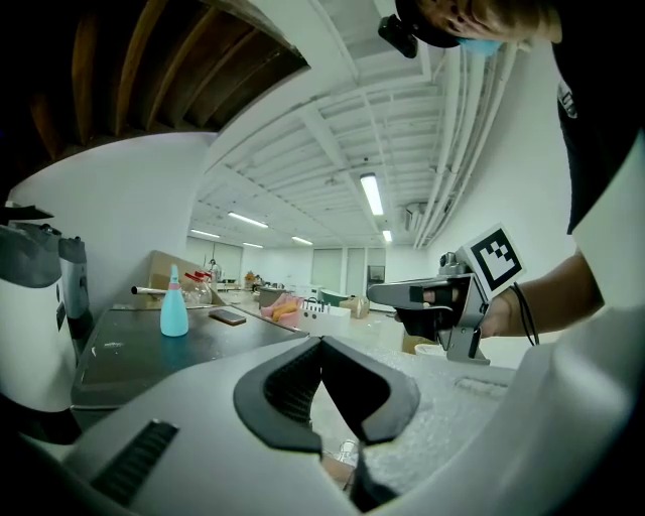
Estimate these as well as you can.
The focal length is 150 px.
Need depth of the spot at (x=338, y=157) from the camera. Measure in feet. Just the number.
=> 5.5
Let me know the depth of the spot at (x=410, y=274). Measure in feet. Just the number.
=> 16.7
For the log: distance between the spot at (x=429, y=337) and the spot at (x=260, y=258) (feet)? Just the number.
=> 22.7
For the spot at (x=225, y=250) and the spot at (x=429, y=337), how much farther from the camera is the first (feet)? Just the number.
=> 19.1
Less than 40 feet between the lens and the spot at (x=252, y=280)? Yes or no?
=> yes
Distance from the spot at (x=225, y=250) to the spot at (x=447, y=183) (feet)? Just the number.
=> 24.3
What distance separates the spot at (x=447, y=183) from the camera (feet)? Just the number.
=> 5.0
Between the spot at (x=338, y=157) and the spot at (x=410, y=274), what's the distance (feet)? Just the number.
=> 16.4
